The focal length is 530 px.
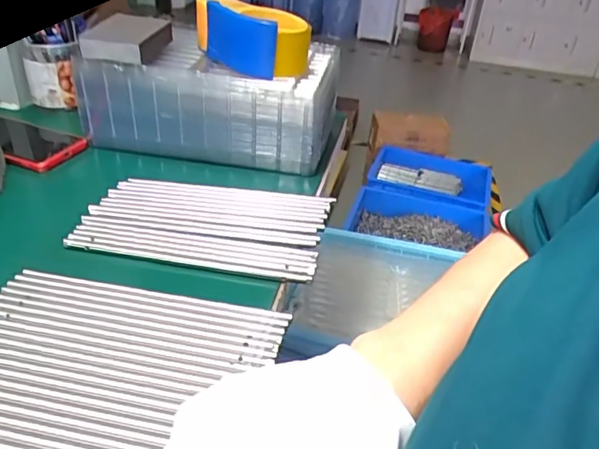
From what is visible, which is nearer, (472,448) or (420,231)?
(472,448)

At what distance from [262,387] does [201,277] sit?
0.20 m

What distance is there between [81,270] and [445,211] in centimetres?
139.1

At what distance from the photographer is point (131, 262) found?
45.8 centimetres

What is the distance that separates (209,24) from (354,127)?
1.93 metres

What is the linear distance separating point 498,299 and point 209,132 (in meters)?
0.42

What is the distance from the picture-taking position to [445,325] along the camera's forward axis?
287 millimetres

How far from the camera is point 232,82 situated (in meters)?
0.55

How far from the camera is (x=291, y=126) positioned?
57.0cm

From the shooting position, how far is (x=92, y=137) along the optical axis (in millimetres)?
603

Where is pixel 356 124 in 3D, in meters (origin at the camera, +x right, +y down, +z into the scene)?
(0.267, -0.466, 2.500)

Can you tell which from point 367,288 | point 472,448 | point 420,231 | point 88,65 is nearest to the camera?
point 472,448

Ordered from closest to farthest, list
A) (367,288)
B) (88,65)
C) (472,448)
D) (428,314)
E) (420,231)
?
(472,448) → (428,314) → (88,65) → (367,288) → (420,231)

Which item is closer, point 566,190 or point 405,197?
point 566,190

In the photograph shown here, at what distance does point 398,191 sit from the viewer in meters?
1.73

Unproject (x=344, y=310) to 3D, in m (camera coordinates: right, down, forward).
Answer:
(0.069, 0.131, 0.813)

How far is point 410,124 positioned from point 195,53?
56.78 inches

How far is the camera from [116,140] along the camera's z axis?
60.2 centimetres

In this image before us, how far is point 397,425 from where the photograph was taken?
0.778ft

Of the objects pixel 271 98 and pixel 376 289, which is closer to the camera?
pixel 271 98

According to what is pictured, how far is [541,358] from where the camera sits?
176mm

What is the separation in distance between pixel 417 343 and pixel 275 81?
0.36 meters

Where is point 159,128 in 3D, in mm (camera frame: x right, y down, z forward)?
(-152, -104, 581)
